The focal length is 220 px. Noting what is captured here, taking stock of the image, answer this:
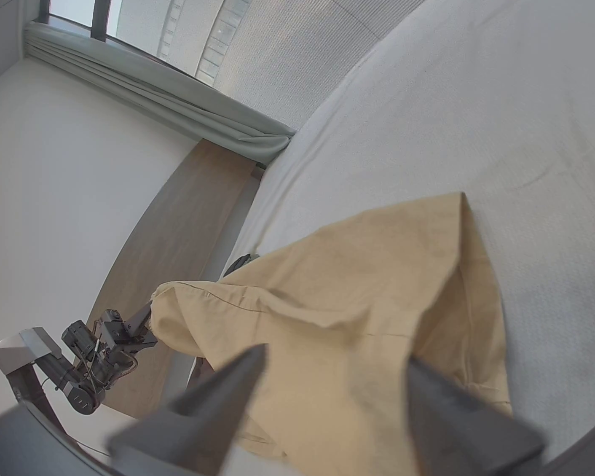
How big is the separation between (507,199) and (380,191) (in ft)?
0.47

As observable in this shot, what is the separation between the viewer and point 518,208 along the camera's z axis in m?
0.09

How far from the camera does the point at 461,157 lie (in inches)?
5.86

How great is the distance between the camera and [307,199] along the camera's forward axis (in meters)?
0.45

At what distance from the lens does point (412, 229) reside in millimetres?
135

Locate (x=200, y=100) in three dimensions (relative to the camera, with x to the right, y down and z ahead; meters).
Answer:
(-0.558, -0.757, 1.055)

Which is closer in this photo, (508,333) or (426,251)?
(508,333)

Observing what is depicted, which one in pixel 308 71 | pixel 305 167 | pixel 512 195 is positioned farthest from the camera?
pixel 308 71

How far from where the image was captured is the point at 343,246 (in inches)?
7.07

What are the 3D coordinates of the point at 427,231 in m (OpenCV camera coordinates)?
(0.083, -0.004, 0.125)

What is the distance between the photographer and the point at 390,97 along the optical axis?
32.6 cm

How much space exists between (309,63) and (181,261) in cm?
115.9

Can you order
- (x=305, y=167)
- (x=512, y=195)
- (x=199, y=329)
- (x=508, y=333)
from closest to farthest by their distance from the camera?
(x=508, y=333), (x=512, y=195), (x=199, y=329), (x=305, y=167)

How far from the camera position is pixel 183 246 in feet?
3.31

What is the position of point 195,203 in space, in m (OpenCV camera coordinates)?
(-0.550, -0.181, 1.121)

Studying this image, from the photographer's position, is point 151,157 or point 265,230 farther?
point 151,157

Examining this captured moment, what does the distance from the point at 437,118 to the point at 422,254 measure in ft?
0.59

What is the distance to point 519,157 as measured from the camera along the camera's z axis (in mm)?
99

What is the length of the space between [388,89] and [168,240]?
105.8cm

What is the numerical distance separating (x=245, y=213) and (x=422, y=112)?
114.4cm

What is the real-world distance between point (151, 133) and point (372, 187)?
1.53 meters

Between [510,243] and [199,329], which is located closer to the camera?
[510,243]

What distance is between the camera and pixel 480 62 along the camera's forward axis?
0.512 feet
